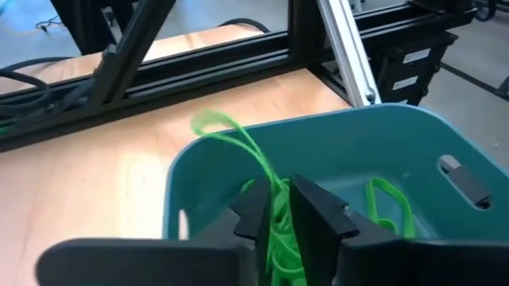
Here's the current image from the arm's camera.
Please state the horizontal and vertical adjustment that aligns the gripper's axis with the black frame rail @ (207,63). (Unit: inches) Left 2.7 inches; up 1.7 inches
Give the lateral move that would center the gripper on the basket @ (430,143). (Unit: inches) Right 3.8 inches
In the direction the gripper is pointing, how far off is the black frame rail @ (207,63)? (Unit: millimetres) Approx. 216 millimetres
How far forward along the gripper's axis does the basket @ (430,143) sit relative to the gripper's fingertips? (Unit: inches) Approx. 2.0 inches
